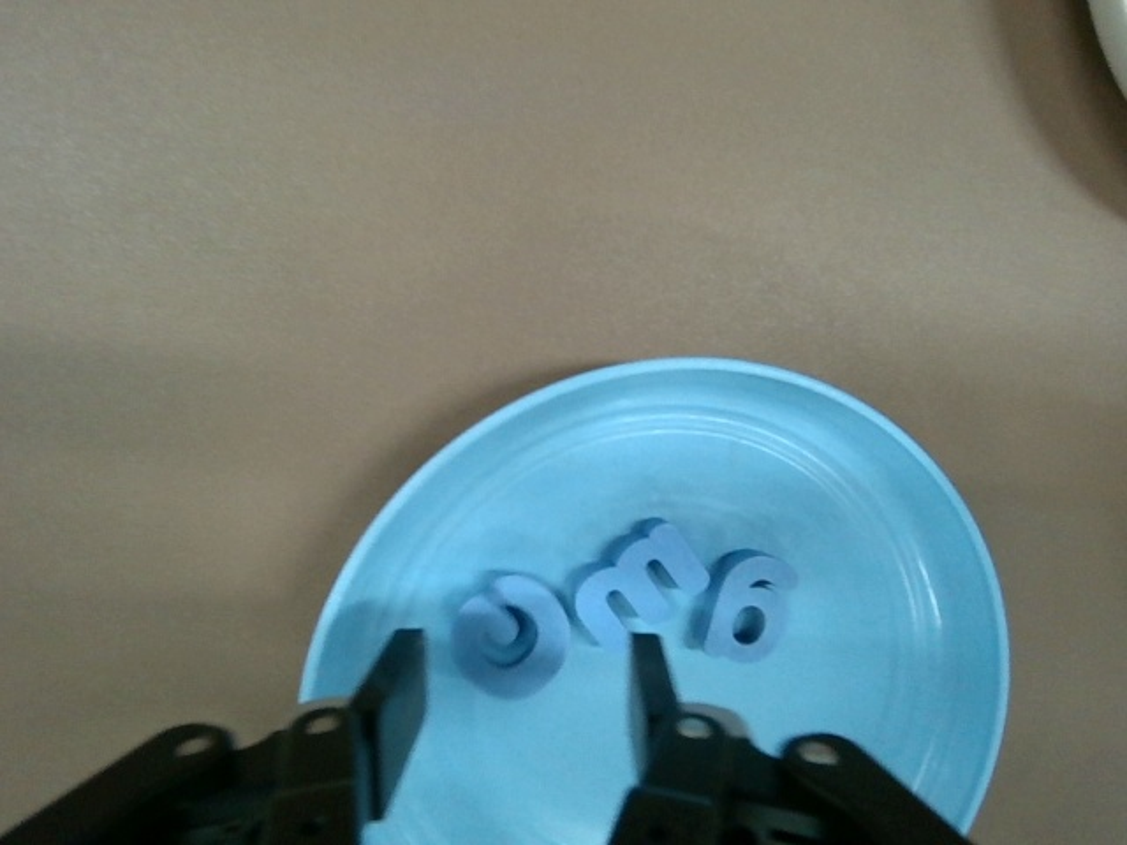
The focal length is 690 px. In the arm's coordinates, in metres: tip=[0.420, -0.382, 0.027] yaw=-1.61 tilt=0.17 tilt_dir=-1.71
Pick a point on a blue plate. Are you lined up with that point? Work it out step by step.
Blue plate: pixel (752, 456)
Spot straight below the gripper: (516, 645)
Gap right in the picture ≈ 0.068 m
Gap up in the picture ≈ 0.050 m
Picture right, in the arm's axes = (cos(yaw), sin(yaw)) = (cos(-1.61), sin(-1.61)) = (-0.039, -0.999)
Picture up, in the arm's axes = (-sin(yaw), cos(yaw)) = (0.999, -0.039)
Move = gap right * picture right + gap up * picture up = 0.068 * (-0.039, -0.999) + 0.050 * (0.999, -0.039) = (0.047, -0.070) m
Goal = tip + move = (0.420, -0.382) + (0.047, -0.070) = (0.467, -0.452) m
Length of the move = sqrt(0.047^2 + (-0.070)^2) = 0.084 m
Lined up (within 0.02 m)? 0.084 >= 0.02, so no
